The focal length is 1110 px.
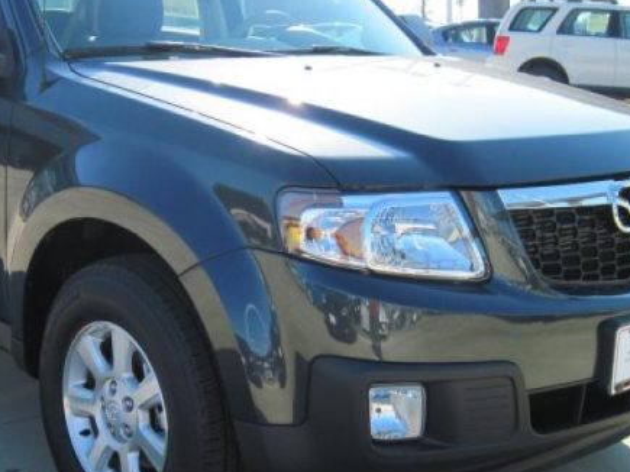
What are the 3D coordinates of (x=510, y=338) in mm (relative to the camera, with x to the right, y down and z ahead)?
(442, 233, 2575)

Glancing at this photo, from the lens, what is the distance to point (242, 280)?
2.58 m

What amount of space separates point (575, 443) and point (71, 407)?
4.50ft

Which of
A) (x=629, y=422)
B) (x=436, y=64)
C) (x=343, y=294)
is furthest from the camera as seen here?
(x=436, y=64)

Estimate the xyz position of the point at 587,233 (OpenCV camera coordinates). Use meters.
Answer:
(0.66, 0.00, 2.78)

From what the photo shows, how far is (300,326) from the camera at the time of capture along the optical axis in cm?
251

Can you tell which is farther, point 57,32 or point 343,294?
point 57,32

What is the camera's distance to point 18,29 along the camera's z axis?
11.1 feet

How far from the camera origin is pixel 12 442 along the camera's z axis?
382cm

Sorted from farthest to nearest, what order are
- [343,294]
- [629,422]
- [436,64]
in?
[436,64], [629,422], [343,294]

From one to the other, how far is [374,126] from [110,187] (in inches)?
27.9

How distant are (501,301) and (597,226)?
39cm

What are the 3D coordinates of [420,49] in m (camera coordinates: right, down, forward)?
(0.40, -0.71, 4.30)

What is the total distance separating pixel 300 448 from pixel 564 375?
651 millimetres

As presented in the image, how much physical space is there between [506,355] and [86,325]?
115cm

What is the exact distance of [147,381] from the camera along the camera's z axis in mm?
2888

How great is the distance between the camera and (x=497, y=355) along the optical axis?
2.57 m

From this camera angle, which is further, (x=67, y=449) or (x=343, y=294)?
(x=67, y=449)

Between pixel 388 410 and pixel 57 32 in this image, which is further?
pixel 57 32

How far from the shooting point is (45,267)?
3311 mm

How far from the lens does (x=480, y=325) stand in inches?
100

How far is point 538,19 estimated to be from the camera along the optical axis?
18429 mm

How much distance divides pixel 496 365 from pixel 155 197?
922 mm
